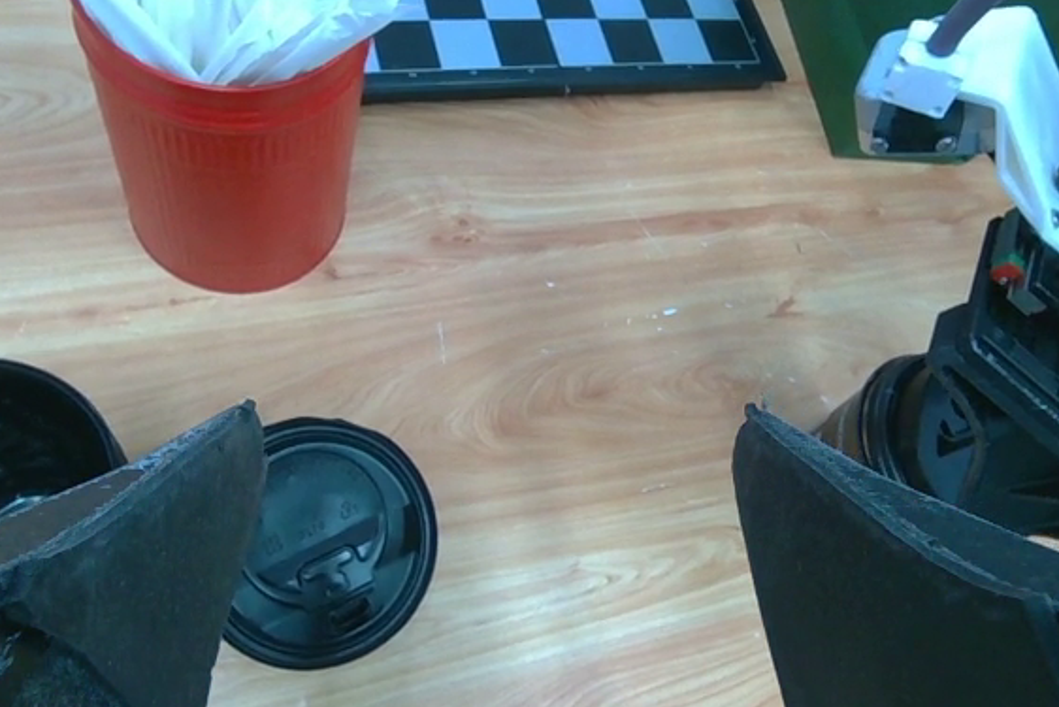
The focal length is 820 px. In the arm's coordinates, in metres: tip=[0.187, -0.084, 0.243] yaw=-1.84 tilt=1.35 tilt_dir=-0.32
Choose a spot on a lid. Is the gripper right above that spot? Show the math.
Lid: pixel (340, 566)
Going straight down, the gripper lands at: (387, 583)
Error right in the picture ≈ -0.018 m
Error up in the picture ≈ 0.005 m
Picture right, in the arm's axes = (cos(yaw), sin(yaw)) = (cos(-1.84), sin(-1.84)) = (-0.266, -0.964)
Picture up, in the arm's axes = (-sin(yaw), cos(yaw)) = (0.964, -0.266)
Move = error right * picture right + error up * picture up = -0.018 * (-0.266, -0.964) + 0.005 * (0.964, -0.266) = (0.010, 0.016) m
New position = tip + move = (0.187, -0.084) + (0.010, 0.016) = (0.197, -0.068) m
Length of the move = sqrt(0.010^2 + 0.016^2) = 0.019 m
Lined up (within 0.02 m)? 0.019 < 0.02, so yes
